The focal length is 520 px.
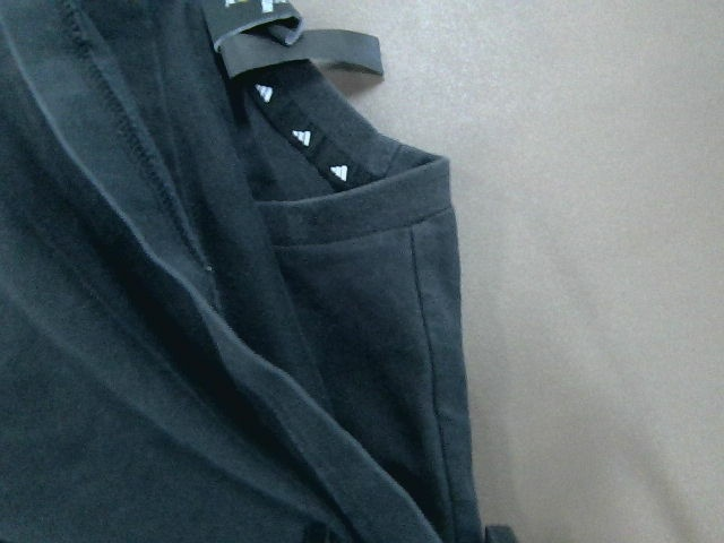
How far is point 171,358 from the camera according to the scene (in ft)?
0.536

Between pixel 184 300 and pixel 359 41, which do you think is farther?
pixel 359 41

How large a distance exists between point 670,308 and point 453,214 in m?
0.076

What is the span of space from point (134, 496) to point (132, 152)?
0.106m

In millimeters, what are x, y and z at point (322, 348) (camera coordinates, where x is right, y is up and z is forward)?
(-12, -24, 160)

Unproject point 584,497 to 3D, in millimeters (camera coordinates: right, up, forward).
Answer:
(66, -68, 157)

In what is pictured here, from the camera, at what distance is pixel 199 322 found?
0.159m

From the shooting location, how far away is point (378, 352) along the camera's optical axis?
15.5cm

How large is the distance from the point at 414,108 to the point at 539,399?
0.106m

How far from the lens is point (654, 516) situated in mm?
155

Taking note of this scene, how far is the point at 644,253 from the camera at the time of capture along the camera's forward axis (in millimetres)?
169

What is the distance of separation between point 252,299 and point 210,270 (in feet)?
0.054

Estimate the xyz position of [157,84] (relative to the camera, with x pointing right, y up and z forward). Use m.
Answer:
(-0.069, 0.062, 0.176)

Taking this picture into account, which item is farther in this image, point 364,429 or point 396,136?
point 396,136

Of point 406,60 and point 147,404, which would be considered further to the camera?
point 406,60

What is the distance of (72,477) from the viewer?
0.162m

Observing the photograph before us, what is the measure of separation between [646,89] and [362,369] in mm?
136

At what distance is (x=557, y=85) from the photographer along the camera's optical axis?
7.17 inches

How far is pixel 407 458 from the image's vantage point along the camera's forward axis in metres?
0.150

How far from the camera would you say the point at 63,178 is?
0.167 meters

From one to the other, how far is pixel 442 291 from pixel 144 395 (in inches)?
3.83
